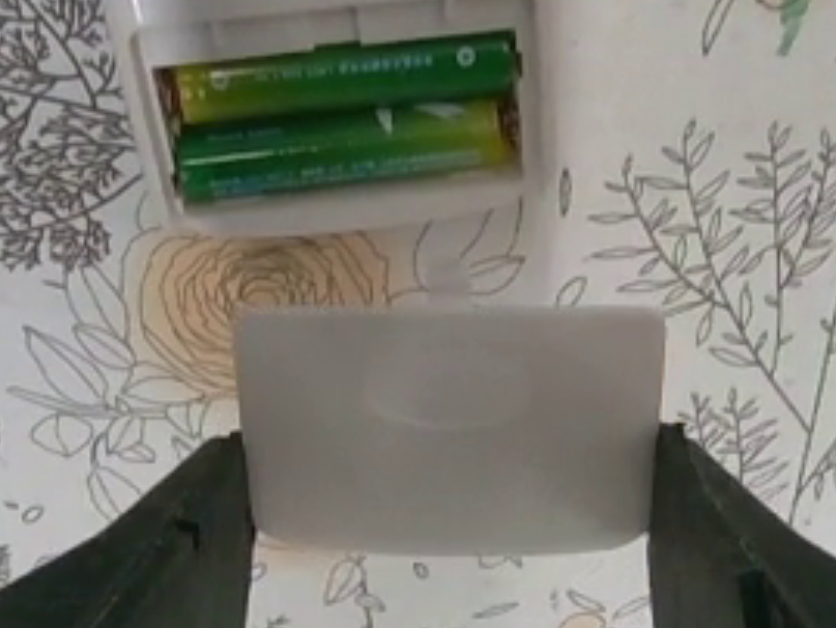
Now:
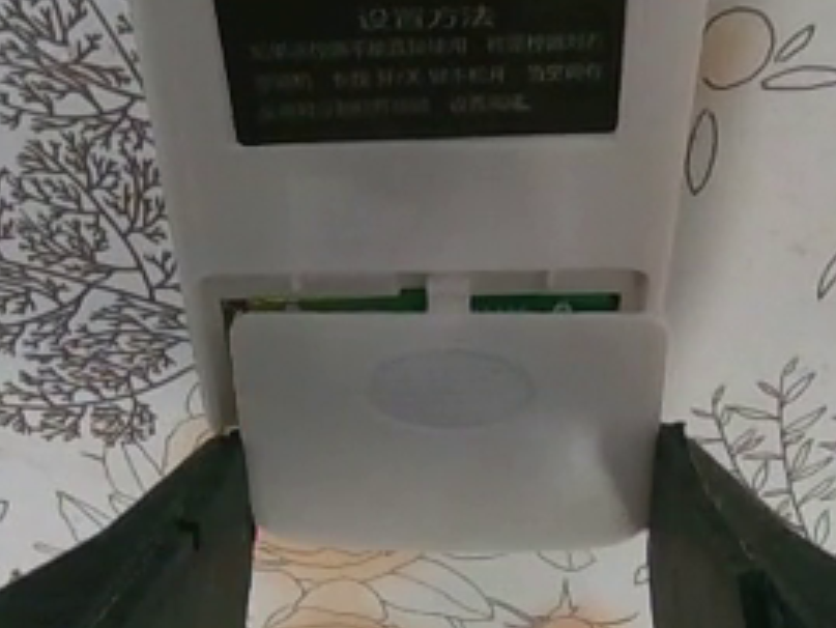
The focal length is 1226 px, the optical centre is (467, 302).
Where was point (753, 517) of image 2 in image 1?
on the gripper
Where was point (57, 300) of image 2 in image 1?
[7, 115]
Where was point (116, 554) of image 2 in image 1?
on the gripper
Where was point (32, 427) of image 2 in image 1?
out of view
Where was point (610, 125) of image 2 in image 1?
out of view
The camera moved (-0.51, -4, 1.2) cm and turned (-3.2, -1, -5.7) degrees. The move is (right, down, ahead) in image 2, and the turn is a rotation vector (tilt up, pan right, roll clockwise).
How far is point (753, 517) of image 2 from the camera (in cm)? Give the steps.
Same point in image 1: it moves with the camera, so can't triangulate
Depth ≈ 11.4 cm
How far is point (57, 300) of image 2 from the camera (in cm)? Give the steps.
Same point in image 1: (7, 115)
Lens distortion: small
Without the rotation = (7, 115) rotated by (3.2, 1, 5.7) degrees = (51, 2)
Parallax in y = 2 − 300 = -298 px
Pixels from centre = 2 − 302 = -300 px
Depth = (focal length × move down − pixels from centre × move ahead) / parallax = (1226 × (-4) − (-300) × 1.2) / (-298) = (-4904 − (-360)) / (-298) = -4544 / (-298) = 15.2 cm
